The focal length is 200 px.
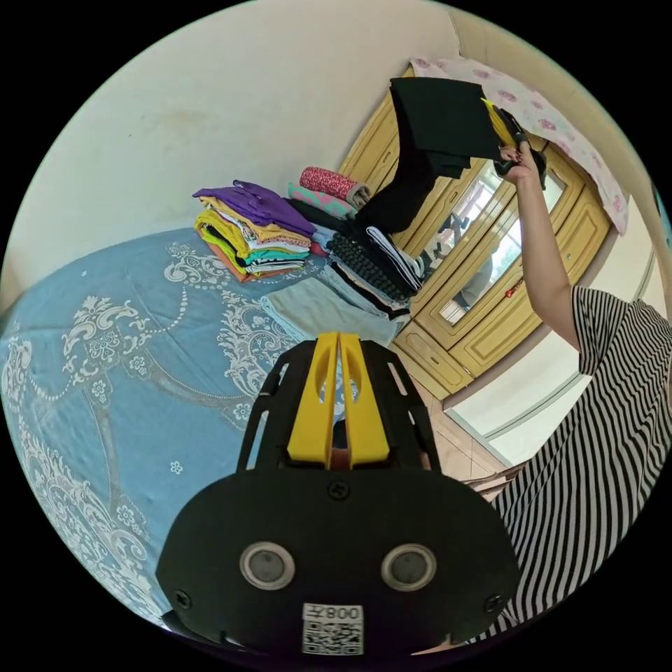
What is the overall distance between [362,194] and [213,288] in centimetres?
75.4

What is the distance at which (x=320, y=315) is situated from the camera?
57.4cm

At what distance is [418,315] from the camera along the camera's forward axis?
51.64 inches

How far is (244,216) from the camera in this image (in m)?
0.451

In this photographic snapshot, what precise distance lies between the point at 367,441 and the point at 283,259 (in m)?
0.696

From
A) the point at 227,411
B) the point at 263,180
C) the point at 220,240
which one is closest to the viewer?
the point at 227,411

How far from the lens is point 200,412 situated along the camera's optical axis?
0.991ft

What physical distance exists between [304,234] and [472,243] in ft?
3.275

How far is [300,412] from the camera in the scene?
0.244 feet

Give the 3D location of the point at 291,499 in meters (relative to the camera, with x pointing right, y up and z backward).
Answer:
(-0.013, -0.044, -0.044)

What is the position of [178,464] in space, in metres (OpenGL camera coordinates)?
(-0.266, -0.206, -0.224)

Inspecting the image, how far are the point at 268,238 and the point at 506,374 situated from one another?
5.212ft

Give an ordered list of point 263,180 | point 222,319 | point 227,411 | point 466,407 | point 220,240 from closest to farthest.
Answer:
point 227,411, point 222,319, point 220,240, point 263,180, point 466,407

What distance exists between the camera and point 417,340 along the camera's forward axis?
1.408 meters

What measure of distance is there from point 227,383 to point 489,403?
1.692 metres

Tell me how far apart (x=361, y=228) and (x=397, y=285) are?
0.272 metres

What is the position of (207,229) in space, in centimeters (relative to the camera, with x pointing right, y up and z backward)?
(-47.3, 40.4, -55.9)

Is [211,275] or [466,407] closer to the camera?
[211,275]

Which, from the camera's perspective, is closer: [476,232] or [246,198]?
[246,198]

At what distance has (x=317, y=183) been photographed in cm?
75.2

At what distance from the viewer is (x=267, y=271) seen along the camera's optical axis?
634mm

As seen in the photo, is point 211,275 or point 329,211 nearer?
point 211,275

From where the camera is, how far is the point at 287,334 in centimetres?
53.4
